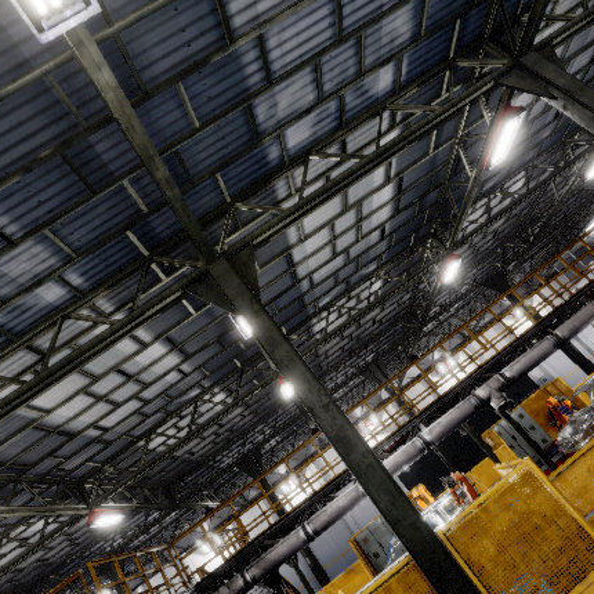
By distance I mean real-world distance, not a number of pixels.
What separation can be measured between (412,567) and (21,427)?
923cm

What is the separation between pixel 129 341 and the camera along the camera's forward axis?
10452 millimetres

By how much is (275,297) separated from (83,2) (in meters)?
9.74

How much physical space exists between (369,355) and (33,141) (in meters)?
22.0

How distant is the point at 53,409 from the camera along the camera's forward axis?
10535 millimetres

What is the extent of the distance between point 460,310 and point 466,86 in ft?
73.4

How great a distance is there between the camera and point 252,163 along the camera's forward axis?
8.59 m

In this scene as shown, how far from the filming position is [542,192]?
70.1 ft

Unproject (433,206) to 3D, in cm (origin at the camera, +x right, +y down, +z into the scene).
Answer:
(457, -300, 1508)

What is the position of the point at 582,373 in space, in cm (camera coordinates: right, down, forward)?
(2301, 627, 3559)

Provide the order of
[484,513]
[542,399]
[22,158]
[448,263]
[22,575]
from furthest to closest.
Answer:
[542,399] > [22,575] > [448,263] > [484,513] > [22,158]

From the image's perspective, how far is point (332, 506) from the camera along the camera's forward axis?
1177cm

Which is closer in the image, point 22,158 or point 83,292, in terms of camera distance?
point 22,158

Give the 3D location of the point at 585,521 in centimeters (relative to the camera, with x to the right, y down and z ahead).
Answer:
(449, 351, 676)

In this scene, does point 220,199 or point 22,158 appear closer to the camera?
point 22,158

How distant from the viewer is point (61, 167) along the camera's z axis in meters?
6.36

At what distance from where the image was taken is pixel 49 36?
3.80 m

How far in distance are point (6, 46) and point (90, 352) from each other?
15.7 feet

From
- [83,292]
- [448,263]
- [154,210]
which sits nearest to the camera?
[154,210]

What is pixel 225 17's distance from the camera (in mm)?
6166

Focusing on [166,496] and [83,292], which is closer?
[83,292]

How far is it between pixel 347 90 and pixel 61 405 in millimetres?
9557

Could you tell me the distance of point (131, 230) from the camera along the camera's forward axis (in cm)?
798
